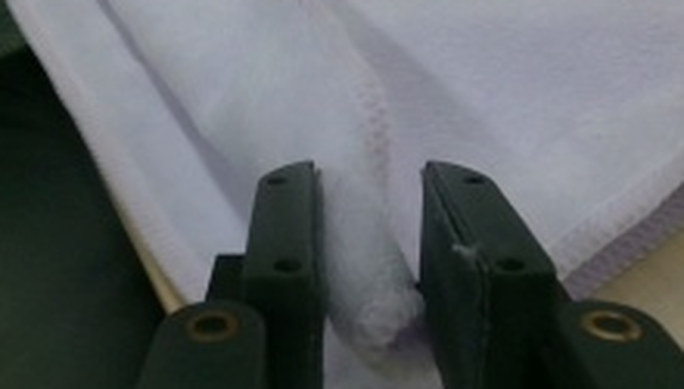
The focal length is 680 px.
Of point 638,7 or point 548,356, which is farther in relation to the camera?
point 638,7

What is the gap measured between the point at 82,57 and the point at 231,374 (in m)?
0.155

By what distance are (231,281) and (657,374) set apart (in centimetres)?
4.7

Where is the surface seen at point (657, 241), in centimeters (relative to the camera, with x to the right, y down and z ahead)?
(6.7, 1.0, 14.7)

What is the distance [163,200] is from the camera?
16.0 centimetres

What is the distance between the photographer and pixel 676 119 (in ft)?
0.499

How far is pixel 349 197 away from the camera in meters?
0.109

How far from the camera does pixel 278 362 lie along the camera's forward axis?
0.248 feet

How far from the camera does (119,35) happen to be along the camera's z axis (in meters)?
0.191

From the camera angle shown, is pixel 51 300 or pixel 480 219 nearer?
pixel 480 219

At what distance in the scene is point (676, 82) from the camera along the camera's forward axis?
0.164 metres

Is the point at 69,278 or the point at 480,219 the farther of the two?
the point at 69,278

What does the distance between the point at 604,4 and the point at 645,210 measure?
0.232 ft

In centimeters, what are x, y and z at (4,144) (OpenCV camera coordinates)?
(-13.2, -1.9, 25.6)

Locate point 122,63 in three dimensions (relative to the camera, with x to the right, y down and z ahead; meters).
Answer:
(-0.061, -0.037, 0.185)

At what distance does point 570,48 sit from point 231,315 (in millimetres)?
136

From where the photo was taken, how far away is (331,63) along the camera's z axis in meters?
0.144

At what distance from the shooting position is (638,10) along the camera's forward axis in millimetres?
177

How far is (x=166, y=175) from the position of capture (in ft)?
0.535

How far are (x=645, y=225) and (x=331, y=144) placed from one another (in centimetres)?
7.0

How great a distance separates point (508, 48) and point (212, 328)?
13.3 centimetres
